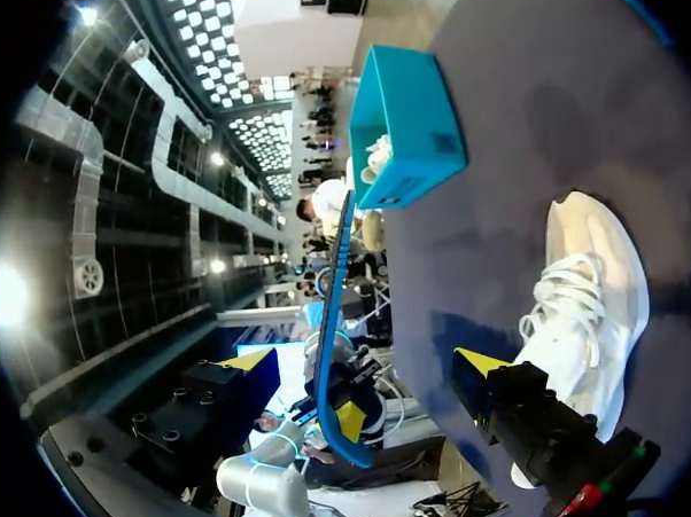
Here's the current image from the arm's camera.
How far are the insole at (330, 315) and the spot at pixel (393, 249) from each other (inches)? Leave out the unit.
29.3
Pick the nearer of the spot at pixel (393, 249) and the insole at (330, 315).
insole at (330, 315)
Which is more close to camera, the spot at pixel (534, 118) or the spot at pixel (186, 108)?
spot at pixel (534, 118)
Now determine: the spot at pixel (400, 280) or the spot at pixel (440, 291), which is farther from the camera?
spot at pixel (400, 280)
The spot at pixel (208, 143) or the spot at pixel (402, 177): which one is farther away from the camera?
spot at pixel (208, 143)
